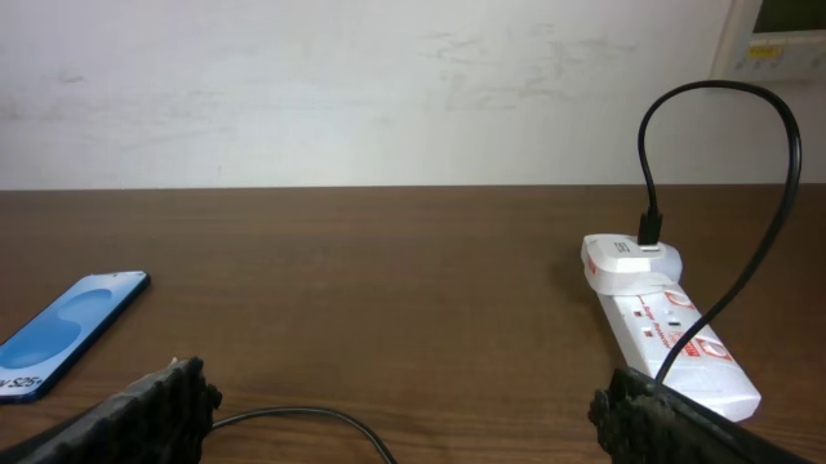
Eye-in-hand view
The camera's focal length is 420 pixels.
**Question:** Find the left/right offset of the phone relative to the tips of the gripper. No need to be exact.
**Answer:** 31 cm to the left.

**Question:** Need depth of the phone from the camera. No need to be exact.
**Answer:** 35 cm.

